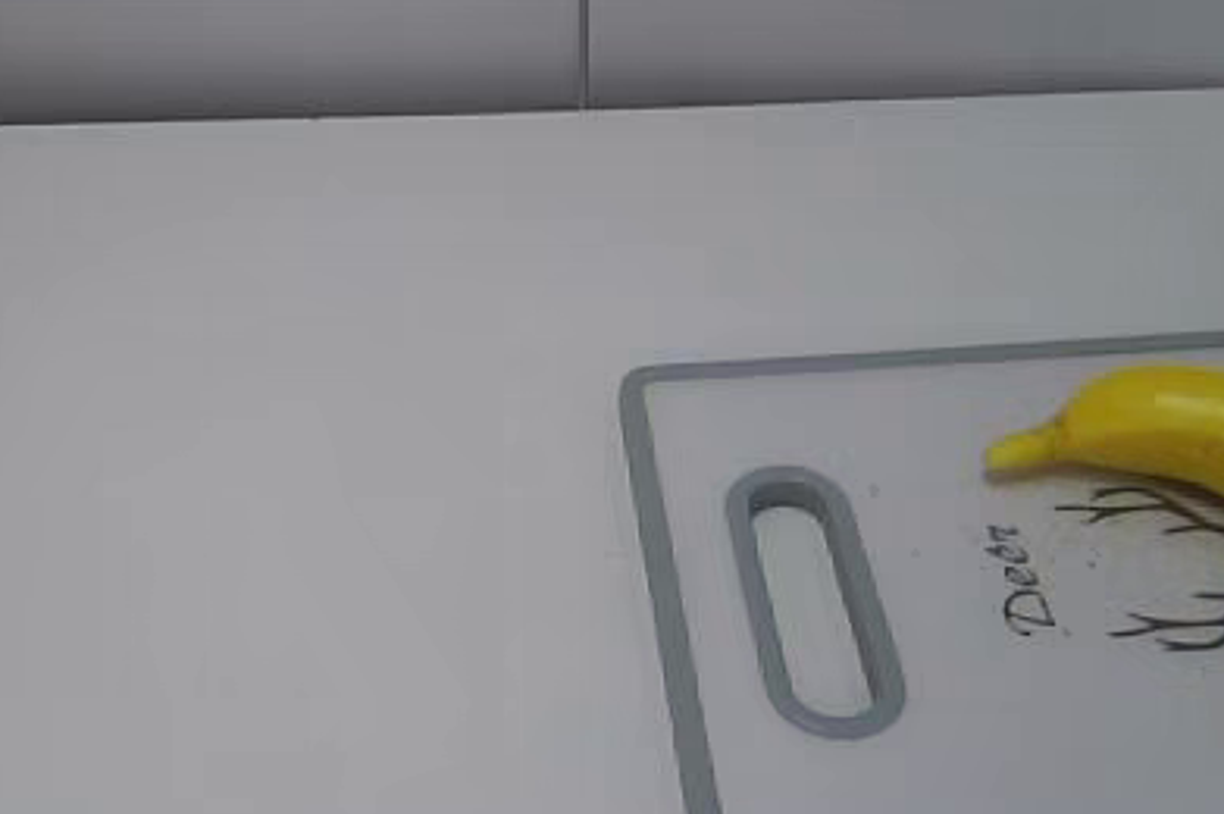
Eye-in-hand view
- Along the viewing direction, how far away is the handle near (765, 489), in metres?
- 0.502 metres.
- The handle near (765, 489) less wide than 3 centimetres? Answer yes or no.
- no
